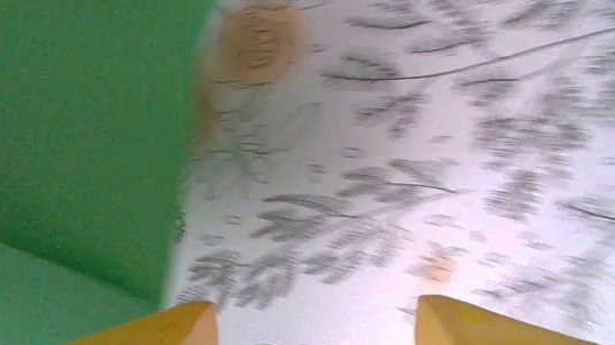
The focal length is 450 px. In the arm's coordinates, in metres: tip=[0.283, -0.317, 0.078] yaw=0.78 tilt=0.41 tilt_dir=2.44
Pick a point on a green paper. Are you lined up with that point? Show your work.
Green paper: at (88, 88)
Going straight down, the gripper lands at: (322, 248)
Error right in the picture ≈ -0.080 m
Error up in the picture ≈ 0.057 m
Picture right, in the arm's axes = (cos(yaw), sin(yaw)) = (cos(0.78), sin(0.78)) = (0.711, 0.703)
Picture up, in the arm's axes = (-sin(yaw), cos(yaw)) = (-0.703, 0.711)
Move = error right × picture right + error up × picture up = -0.080 × (0.711, 0.703) + 0.057 × (-0.703, 0.711) = (-0.097, -0.016) m
Target = tip + move = (0.283, -0.317) + (-0.097, -0.016) = (0.186, -0.333) m
Length of the move = √((-0.097)² + (-0.016)²) = 0.098 m
Lined up (within 0.02 m)? 0.098 ≥ 0.02, so no
